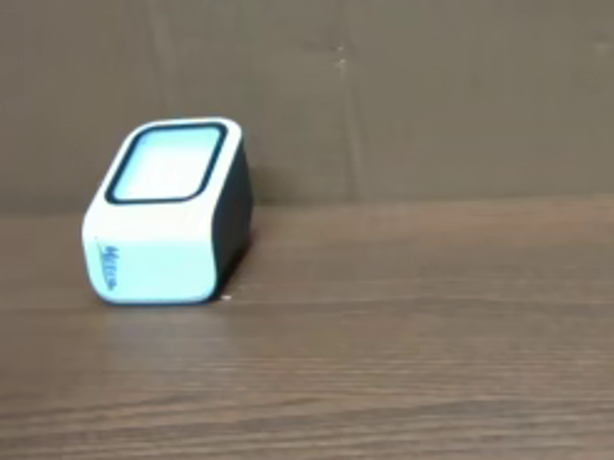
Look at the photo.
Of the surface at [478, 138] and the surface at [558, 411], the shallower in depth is the surface at [558, 411].
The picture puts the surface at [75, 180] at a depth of 28.6 inches.
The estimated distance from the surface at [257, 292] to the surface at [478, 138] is 8.1 inches.
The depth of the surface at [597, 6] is 21.1 inches.
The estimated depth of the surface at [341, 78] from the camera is 24.2 inches.
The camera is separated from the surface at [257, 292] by 21.3 inches.
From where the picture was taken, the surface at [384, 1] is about 22.9 inches away.
